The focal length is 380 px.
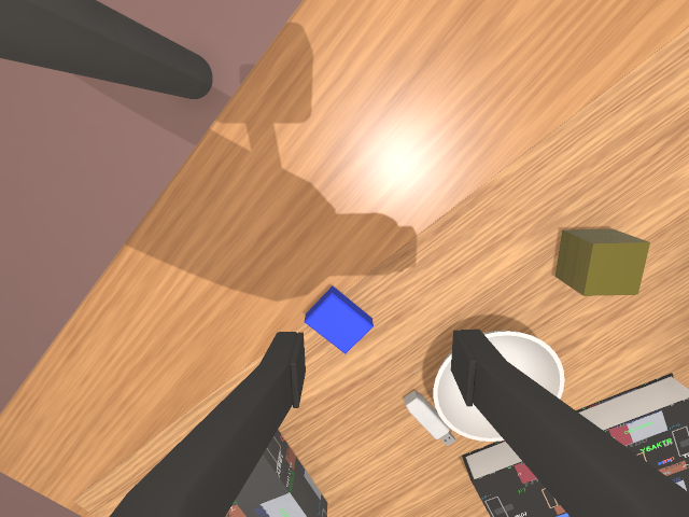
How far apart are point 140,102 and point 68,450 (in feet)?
2.438

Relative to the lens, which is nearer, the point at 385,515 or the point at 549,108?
the point at 549,108

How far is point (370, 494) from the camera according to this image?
321 mm

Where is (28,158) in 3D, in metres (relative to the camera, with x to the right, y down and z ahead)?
(-0.707, -0.223, 0.859)

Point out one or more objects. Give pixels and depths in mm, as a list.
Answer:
- box (279, 487): 272 mm
- plug (429, 417): 282 mm
- block (338, 320): 253 mm

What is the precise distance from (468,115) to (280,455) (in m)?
0.267

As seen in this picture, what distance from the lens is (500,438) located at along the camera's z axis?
0.274 meters

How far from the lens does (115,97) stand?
0.820m

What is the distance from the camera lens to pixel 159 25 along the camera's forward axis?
0.778 meters

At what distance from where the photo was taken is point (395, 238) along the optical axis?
0.827 feet

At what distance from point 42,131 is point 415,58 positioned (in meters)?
0.952

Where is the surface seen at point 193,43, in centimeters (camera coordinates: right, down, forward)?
(-31.1, -44.1, 78.9)

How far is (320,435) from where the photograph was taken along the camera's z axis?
0.302 metres

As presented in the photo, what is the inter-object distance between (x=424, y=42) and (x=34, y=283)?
1.113 meters

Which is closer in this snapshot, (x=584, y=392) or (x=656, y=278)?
(x=656, y=278)

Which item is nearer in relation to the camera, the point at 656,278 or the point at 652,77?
the point at 652,77

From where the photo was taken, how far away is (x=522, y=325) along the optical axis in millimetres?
272

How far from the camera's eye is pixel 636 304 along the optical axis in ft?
0.876
